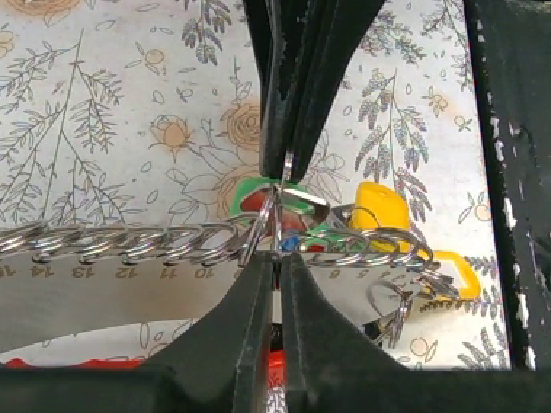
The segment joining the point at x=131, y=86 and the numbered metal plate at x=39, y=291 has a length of 0.152m.
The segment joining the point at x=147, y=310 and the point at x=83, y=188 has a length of 0.103m.
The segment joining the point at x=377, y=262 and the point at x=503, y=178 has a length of 0.134m.
